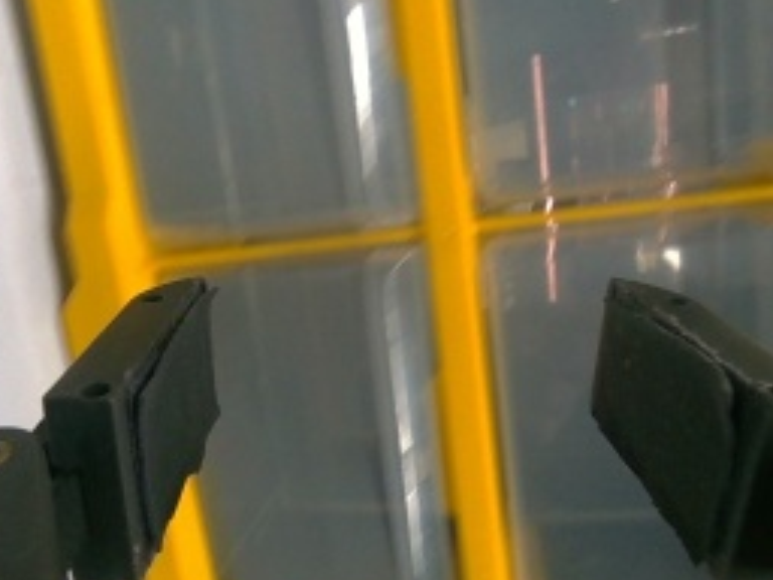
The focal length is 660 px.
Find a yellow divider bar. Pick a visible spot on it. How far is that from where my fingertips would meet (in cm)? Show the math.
Where the fingertips would meet: at (403, 346), depth ≈ 11.2 cm
Yellow divider bar: at (493, 578), depth ≈ 18.2 cm
Ahead = object depth - fingertip depth = 18.2 - 11.2 = 7.0 cm
Right of the fingertips ≈ 3.1 cm
Down from the fingertips ≈ 6.9 cm
Straight-line distance = sqrt(ahead^2 + right^2 + down^2) = sqrt(7.0^2 + 3.1^2 + 6.9^2) = 10.3 cm
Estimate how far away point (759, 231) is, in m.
0.15
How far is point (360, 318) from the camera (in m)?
0.18
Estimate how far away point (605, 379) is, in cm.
10.2
